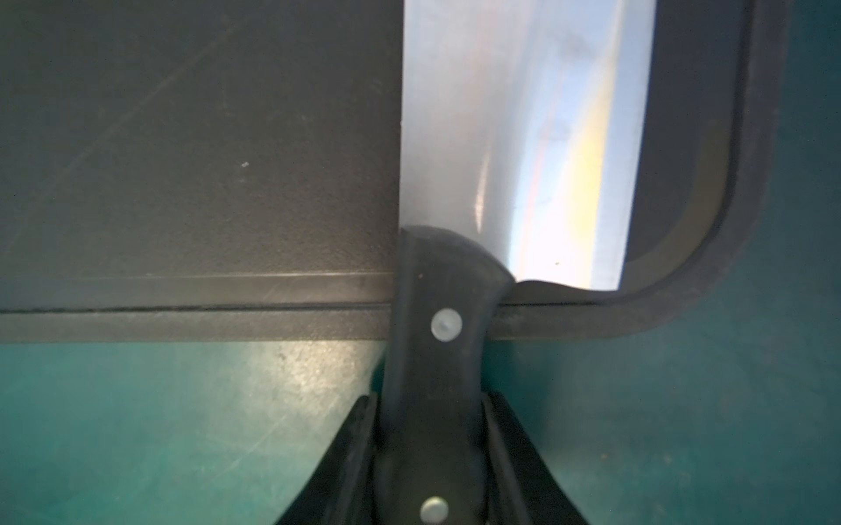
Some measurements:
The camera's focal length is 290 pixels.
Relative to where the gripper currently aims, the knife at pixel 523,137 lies 2 centimeters to the right and 8 centimeters up.
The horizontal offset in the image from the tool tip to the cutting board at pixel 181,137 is 8 centimeters to the left.
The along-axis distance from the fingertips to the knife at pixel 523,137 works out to 2 centimeters.
